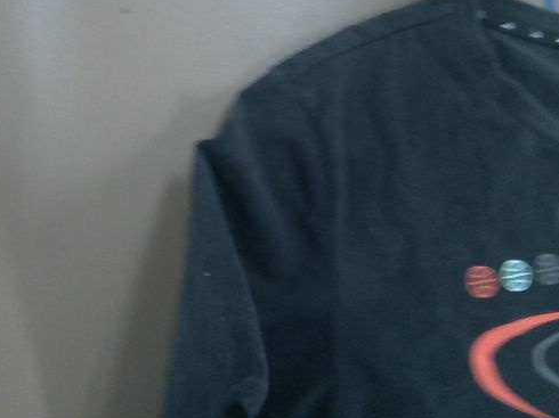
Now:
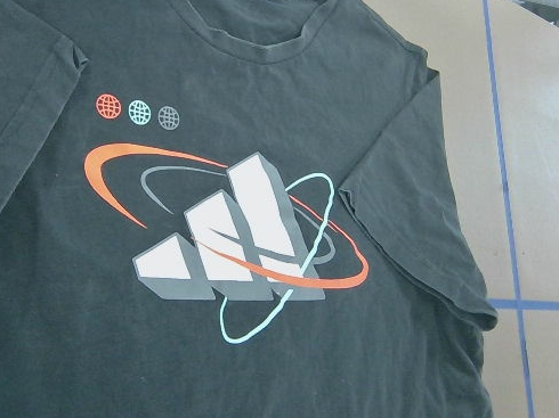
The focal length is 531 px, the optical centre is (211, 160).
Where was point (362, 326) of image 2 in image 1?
out of view
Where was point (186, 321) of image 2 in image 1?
out of view
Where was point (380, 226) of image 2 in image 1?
out of view
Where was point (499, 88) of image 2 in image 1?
out of view
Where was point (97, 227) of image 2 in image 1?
out of view
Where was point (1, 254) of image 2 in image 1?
out of view
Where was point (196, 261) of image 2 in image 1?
out of view
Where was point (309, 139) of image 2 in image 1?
out of view
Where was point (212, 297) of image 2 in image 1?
out of view
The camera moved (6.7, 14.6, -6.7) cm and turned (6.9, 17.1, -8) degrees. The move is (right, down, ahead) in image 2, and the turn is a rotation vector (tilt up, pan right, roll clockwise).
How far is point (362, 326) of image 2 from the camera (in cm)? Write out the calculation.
Same point in image 1: out of view, so can't triangulate
Depth by eye ≈ 44.4 cm
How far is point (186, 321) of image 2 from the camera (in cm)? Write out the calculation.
Same point in image 1: out of view, so can't triangulate
Depth by eye ≈ 36.1 cm
